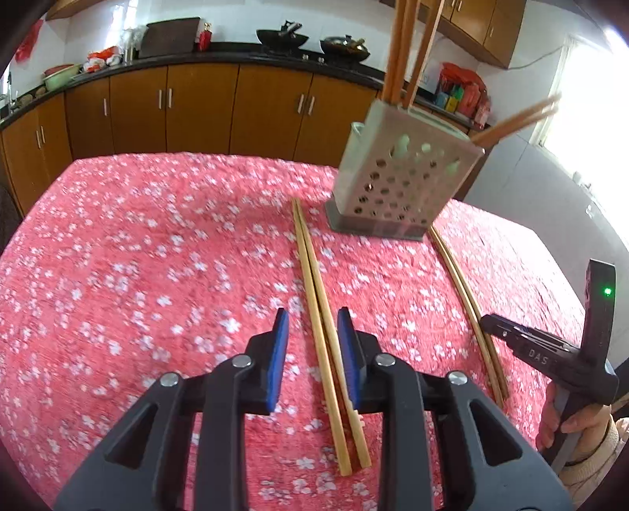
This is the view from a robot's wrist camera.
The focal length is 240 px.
Query: Need the closer of point (311,124) and point (199,212) to the camera.
Result: Point (199,212)
Query: Which of point (360,370) and point (150,179) is at the greater distance from the camera?
Result: Point (150,179)
Query: Could you estimate how far point (268,374) is from the camera?
Result: Approximately 7.1 centimeters
